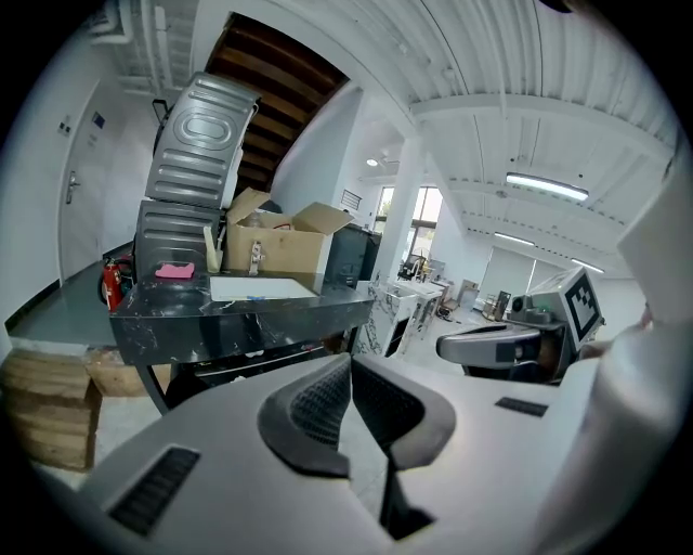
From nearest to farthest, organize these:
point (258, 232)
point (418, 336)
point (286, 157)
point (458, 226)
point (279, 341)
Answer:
point (279, 341), point (258, 232), point (286, 157), point (418, 336), point (458, 226)

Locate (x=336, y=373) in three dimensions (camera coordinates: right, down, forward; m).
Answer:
(-0.006, 0.055, 0.083)

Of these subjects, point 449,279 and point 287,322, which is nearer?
point 287,322

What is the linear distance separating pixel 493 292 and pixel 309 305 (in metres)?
6.758

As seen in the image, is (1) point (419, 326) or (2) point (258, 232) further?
(1) point (419, 326)

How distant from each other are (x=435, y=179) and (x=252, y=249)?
3.109 meters

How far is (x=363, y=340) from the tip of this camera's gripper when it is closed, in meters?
1.444

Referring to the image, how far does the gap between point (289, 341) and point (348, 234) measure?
128.7cm

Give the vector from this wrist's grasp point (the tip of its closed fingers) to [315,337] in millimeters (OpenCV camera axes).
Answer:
(-132, 198, 519)

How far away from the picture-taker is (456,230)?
5394mm

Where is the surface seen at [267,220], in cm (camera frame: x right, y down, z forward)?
(-65.8, -46.1, 125.8)

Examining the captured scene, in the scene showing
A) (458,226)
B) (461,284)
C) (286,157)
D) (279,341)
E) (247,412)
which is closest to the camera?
(247,412)

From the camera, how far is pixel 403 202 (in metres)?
1.731

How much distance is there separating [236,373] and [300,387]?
3.020 ft

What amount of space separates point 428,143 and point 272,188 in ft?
7.756

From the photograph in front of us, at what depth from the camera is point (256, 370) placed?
733 mm

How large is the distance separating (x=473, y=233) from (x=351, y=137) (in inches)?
238.51

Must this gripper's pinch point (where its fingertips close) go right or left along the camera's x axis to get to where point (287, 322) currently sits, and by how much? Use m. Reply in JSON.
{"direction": "left", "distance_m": 0.205}

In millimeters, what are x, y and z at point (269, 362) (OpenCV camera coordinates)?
(-439, 495, 812)

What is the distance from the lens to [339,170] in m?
1.240

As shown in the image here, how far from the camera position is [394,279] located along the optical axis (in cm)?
196.2

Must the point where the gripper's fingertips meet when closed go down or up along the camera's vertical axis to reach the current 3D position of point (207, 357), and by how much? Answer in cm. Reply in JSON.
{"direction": "down", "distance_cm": 17.9}

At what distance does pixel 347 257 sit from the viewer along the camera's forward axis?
5.600 ft

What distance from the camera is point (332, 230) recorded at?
3.511 ft

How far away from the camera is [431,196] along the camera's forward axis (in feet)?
19.632

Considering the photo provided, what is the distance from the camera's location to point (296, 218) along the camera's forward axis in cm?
134.0

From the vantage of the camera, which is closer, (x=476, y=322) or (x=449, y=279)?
(x=476, y=322)
